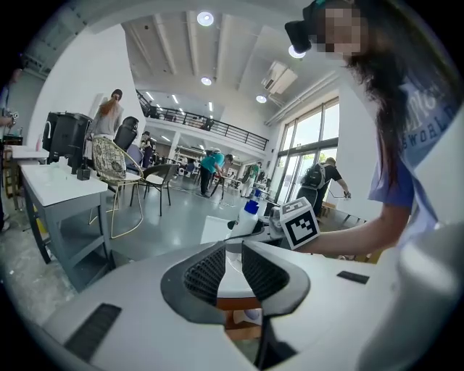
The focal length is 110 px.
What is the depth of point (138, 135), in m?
3.37
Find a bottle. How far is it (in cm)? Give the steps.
Pixel: (247, 218)
Edge pixels: (238, 216), (255, 224)
Apparent size = sqrt((255 - 238)**2 + (224 - 216)**2) = 19 px
Real size ~ 3.9 cm
Distance = focal length * real size / apparent size = 110 * 3.9 / 19 = 22.6 cm
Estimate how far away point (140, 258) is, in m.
0.56
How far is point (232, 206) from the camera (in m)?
2.78
